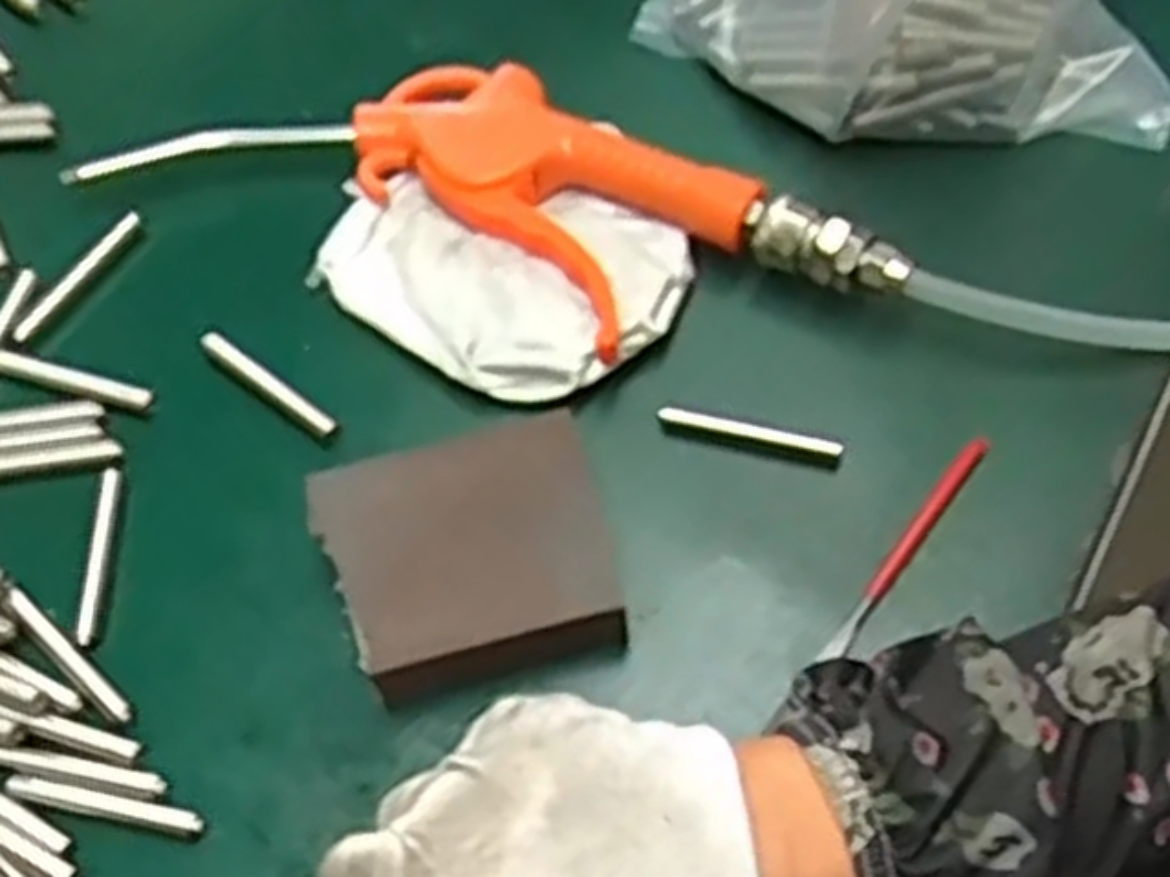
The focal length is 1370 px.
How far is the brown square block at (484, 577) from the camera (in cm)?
40.6
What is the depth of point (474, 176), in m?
0.438
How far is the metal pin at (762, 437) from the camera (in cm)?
42.7
